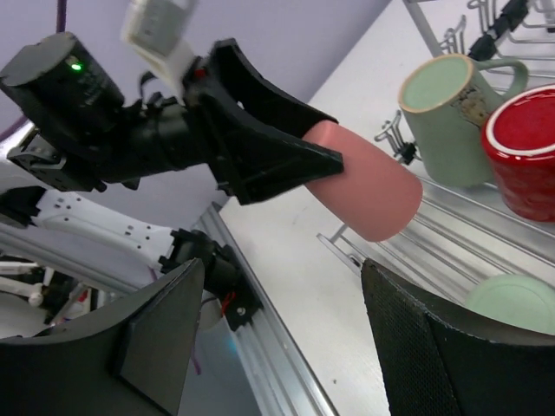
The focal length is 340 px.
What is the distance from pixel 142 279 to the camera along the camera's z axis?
2.900 ft

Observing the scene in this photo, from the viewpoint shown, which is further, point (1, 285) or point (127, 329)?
point (1, 285)

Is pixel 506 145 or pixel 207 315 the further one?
pixel 207 315

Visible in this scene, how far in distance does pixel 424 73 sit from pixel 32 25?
67.3 cm

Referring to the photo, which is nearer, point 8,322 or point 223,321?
point 223,321

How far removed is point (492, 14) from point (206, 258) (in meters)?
0.515

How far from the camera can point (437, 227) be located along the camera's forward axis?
1.373 ft

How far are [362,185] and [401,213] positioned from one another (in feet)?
0.138

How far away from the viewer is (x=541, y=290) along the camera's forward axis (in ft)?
0.612

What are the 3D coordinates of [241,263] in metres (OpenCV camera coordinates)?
(-0.083, 0.097, 0.658)

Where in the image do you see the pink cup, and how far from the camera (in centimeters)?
(364,177), 26.5 centimeters

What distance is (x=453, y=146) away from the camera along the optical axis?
337 millimetres

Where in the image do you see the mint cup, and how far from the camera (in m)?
(517, 303), 0.190 m

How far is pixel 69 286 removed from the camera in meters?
1.480

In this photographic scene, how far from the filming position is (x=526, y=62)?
0.451 m

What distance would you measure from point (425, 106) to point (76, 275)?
816 millimetres

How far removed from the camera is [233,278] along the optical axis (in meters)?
0.612

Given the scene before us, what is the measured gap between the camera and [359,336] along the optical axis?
0.417 meters

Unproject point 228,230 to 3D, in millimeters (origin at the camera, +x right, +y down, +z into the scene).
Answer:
(-125, 39, 765)
